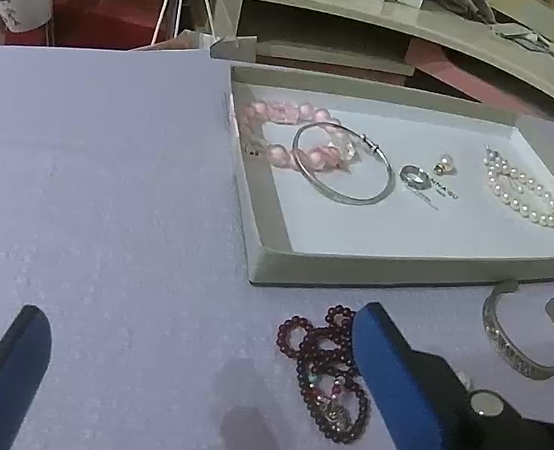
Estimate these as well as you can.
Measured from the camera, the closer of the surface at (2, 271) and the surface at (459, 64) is the surface at (2, 271).
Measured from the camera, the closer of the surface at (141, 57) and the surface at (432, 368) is the surface at (432, 368).
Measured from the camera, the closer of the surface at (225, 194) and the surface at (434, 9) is the surface at (225, 194).
